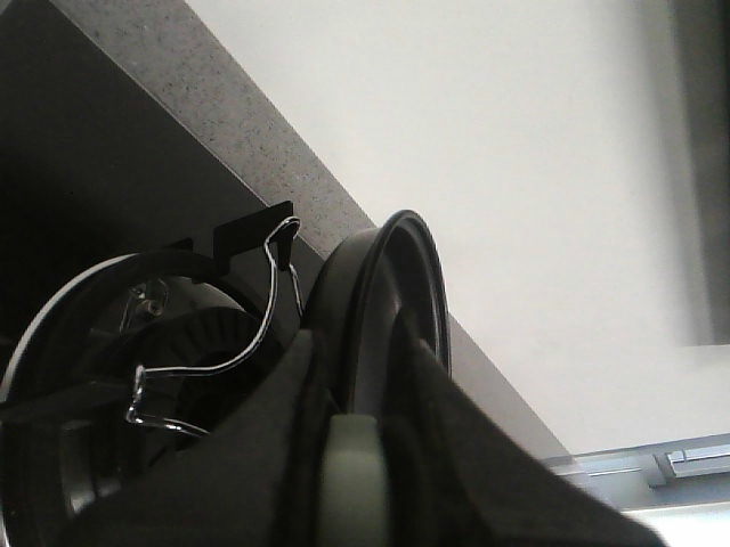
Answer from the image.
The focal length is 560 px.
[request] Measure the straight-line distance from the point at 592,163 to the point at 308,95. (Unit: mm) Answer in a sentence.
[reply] The real-world distance between the point at 592,163 and the point at 308,95 is approximately 249 mm.
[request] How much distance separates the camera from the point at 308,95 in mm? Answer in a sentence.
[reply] The point at 308,95 lies at roughly 437 mm from the camera.
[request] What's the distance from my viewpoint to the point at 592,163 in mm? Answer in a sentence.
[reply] The point at 592,163 sits 484 mm from the camera.
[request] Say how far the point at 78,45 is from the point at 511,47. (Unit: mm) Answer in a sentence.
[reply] Between the point at 78,45 and the point at 511,47, the distance is 274 mm.
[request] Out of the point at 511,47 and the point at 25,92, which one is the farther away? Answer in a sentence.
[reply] Measured from the camera, the farther of the point at 511,47 and the point at 25,92 is the point at 511,47.
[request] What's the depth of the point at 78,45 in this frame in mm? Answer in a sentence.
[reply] From where the picture was taken, the point at 78,45 is about 284 mm away.
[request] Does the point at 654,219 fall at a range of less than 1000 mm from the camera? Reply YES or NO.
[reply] YES
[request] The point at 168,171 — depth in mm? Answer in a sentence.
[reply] The distance from the camera to the point at 168,171 is 315 mm.
